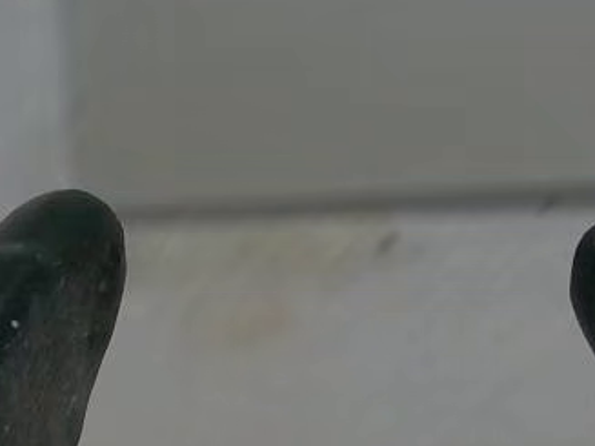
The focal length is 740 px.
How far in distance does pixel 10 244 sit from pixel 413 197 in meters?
0.15

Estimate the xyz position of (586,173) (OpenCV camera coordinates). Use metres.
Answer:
(0.087, -0.015, 0.222)

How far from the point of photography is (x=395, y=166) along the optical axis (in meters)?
0.21

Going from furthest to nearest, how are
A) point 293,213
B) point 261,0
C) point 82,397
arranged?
point 293,213 > point 261,0 > point 82,397

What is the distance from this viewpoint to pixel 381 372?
252 millimetres

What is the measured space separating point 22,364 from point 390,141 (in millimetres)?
154

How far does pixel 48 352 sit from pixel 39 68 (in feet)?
0.43

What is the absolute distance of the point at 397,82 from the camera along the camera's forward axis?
0.657 feet

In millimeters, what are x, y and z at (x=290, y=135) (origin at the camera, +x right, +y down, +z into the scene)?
(-2, -24, 205)

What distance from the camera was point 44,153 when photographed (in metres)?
0.20

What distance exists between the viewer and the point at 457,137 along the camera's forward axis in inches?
8.31

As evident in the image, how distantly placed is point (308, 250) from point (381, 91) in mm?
54

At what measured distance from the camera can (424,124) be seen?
208mm

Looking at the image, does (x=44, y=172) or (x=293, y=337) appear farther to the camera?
(x=293, y=337)

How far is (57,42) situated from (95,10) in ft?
0.04

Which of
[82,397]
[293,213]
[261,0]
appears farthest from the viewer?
[293,213]

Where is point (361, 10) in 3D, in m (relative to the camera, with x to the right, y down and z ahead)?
(0.016, -0.055, 0.189)

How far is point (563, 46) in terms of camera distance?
0.20 meters

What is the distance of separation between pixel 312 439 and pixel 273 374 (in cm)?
3.3

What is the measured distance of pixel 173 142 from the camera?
0.20m

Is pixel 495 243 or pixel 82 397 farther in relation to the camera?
pixel 495 243

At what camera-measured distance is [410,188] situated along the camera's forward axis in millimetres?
218

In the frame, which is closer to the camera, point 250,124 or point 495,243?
point 250,124
